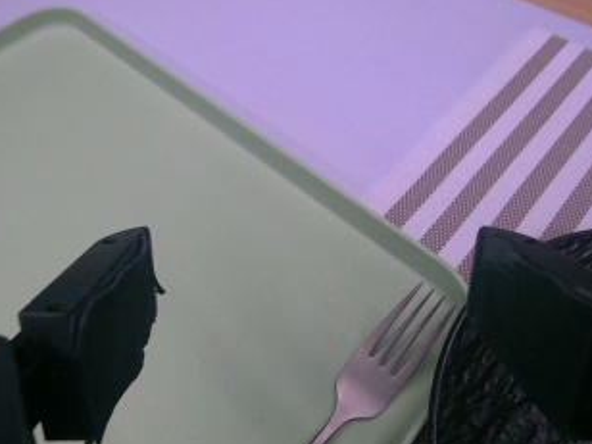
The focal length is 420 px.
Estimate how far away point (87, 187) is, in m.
0.242
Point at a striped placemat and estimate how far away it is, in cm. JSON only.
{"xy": [541, 129], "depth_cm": 25.0}
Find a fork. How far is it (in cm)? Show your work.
Location: (377, 370)
Edges: (350, 358), (397, 393)
Size in the image = sqrt((397 - 350)**2 + (393 - 358)**2) = 59 px
Actual size ~ 2.4 cm
Depth = focal length * actual size / size in the image = 420 * 2.4 / 59 = 17.1 cm
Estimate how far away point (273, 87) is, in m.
0.281
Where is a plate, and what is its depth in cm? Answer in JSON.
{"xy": [491, 406], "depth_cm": 15.9}
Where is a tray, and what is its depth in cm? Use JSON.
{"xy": [60, 168], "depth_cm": 25.1}
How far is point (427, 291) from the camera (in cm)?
19.8
